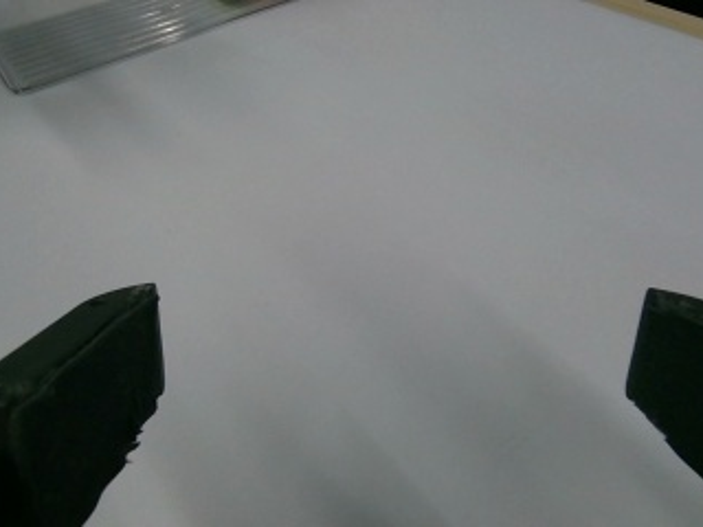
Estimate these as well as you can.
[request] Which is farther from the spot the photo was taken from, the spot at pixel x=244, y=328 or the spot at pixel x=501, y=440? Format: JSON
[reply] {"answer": "spot at pixel x=244, y=328"}
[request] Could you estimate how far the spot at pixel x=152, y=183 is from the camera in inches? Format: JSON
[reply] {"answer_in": 9.3}
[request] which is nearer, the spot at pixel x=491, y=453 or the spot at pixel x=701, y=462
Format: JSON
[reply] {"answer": "spot at pixel x=701, y=462"}
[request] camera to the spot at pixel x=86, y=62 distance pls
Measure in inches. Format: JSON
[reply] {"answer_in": 12.4}
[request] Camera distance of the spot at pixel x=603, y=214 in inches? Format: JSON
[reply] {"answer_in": 8.8}
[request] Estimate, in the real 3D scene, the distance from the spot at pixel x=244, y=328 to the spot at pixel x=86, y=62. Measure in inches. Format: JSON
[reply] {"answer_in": 9.7}
